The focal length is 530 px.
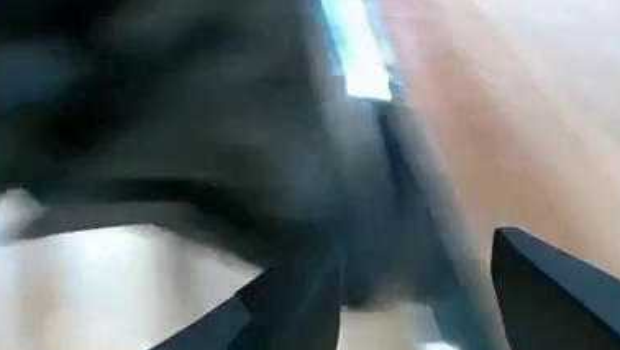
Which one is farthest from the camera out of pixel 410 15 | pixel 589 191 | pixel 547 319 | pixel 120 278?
pixel 120 278

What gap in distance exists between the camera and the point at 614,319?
63 millimetres

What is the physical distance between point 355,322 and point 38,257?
0.155m

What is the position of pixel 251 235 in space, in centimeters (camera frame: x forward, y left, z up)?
(12.6, 1.3, -1.4)

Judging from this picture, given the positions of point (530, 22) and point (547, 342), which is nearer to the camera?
point (547, 342)

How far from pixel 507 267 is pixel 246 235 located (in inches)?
2.35

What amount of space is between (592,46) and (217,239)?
0.321 feet

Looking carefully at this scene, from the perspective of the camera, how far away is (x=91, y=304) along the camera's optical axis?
0.203 meters

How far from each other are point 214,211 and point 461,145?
2.42 inches

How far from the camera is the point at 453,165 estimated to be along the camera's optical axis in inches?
5.11

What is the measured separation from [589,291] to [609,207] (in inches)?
1.70

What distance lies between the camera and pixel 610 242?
4.09 inches

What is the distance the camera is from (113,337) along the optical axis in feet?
0.624

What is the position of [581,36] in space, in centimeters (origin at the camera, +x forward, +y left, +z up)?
(11.8, -6.4, 3.3)

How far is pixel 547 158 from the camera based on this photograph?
0.116 meters

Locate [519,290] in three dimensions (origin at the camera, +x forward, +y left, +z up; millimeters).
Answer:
(88, -36, -20)

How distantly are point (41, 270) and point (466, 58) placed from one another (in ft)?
0.614

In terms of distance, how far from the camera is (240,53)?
11.2 cm

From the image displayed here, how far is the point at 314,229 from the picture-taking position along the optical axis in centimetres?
12.4

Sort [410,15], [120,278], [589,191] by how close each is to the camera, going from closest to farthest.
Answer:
[589,191] → [410,15] → [120,278]

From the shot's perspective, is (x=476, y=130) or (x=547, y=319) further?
(x=476, y=130)

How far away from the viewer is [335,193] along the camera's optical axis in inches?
4.80

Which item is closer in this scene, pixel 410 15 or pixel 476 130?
pixel 476 130
